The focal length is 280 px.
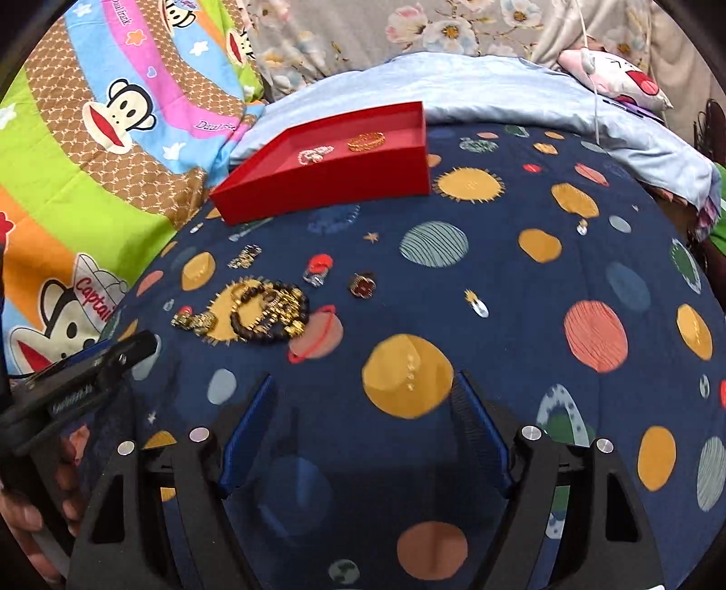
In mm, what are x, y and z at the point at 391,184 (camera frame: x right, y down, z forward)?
(24, -108, 235)

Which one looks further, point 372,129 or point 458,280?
point 372,129

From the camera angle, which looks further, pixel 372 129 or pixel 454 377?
pixel 372 129

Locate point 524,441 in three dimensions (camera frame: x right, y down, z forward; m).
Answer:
(0.047, 0.040, 0.066)

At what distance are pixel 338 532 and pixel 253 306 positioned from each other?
165 millimetres

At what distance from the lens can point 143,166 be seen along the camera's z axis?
36.0 centimetres

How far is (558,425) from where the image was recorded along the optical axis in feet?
0.330

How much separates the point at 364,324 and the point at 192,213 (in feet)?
1.370

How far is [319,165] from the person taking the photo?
0.747 ft

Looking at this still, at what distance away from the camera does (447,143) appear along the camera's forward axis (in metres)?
0.320

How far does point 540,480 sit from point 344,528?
0.294 ft

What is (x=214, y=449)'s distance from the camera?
0.068 meters

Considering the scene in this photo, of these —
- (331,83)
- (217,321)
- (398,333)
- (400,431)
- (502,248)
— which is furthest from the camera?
(331,83)

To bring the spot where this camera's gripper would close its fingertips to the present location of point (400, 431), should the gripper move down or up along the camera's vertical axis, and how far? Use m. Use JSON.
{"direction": "down", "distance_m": 0.022}

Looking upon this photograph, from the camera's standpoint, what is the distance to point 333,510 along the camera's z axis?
4.08 inches

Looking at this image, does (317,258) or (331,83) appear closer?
(317,258)

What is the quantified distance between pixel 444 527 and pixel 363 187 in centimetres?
25.6

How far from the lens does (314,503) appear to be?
0.107 meters

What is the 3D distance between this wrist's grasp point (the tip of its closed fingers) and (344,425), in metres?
0.025

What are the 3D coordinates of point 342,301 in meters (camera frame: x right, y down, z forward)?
(-0.014, -0.003, 0.184)

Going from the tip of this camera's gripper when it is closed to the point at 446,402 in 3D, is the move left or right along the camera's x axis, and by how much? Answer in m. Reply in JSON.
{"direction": "right", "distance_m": 0.038}

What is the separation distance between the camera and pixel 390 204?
24.1 centimetres

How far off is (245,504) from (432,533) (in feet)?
0.309

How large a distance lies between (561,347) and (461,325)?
60 millimetres

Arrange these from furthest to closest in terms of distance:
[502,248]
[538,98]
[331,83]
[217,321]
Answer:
[331,83], [538,98], [217,321], [502,248]

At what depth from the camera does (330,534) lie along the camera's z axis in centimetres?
9.6

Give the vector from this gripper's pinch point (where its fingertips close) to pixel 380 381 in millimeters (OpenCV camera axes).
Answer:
(7, 2, 13)
